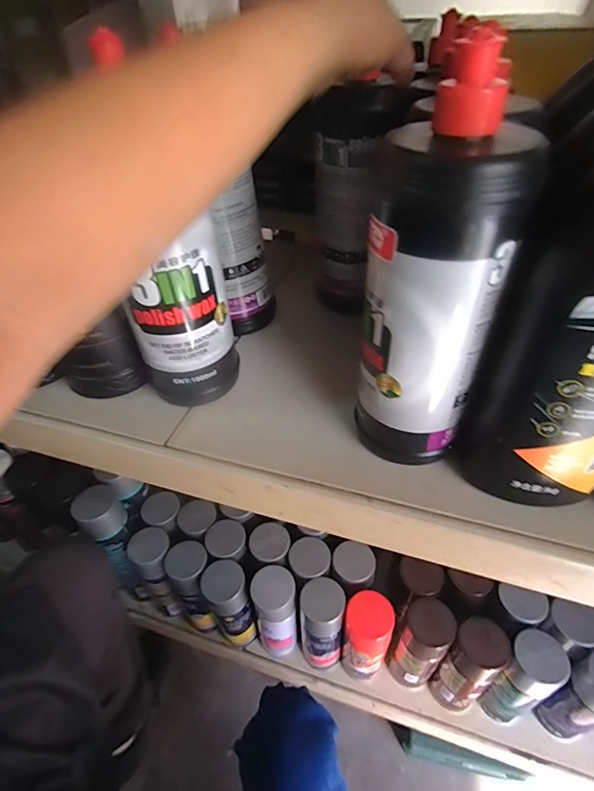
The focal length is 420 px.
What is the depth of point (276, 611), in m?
0.62
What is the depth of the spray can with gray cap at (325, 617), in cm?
63.5
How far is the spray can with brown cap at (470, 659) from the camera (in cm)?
57.9
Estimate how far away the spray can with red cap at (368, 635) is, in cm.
61.5
